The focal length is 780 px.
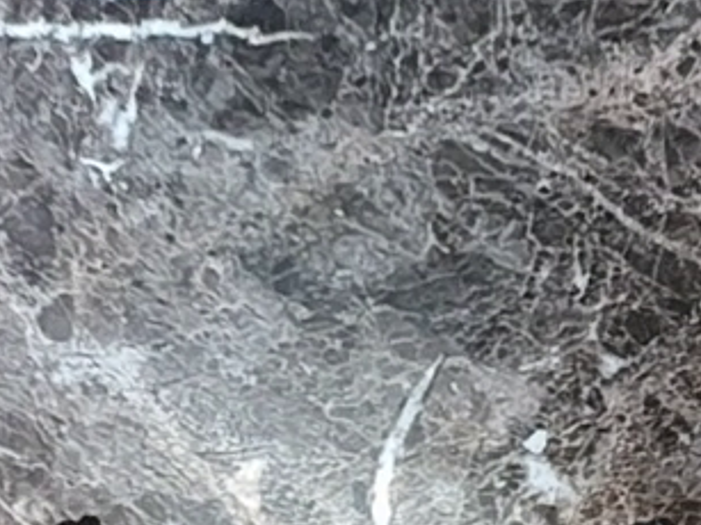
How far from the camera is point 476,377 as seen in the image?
185 mm

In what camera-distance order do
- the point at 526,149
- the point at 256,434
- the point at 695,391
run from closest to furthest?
the point at 695,391 → the point at 526,149 → the point at 256,434

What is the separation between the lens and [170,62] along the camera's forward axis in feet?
0.769

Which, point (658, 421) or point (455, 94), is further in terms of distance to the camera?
point (455, 94)

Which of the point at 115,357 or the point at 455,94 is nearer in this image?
the point at 455,94

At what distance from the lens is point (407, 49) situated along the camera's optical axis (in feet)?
0.663

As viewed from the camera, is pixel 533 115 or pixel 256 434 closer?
pixel 533 115

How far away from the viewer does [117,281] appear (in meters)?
0.232

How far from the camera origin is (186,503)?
0.214m

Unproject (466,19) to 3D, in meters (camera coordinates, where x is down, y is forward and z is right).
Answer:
(-0.063, 0.196, 0.031)

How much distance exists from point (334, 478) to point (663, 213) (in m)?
0.104

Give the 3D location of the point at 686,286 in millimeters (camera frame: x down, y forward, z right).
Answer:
(7, 168, 76)

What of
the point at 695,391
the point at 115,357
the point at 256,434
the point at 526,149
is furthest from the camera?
the point at 115,357

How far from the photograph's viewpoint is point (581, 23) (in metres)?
0.184

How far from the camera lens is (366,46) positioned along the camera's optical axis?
0.207m

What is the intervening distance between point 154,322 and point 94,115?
73 millimetres

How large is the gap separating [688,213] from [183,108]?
14.6 cm

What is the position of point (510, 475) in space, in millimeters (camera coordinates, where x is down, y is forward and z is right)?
(51, 179, 37)

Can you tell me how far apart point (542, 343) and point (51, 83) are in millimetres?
186

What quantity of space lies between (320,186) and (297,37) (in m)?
0.045

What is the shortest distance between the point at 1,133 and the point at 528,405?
0.670 feet

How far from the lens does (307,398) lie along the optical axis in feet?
0.665

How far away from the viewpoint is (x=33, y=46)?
26.3cm
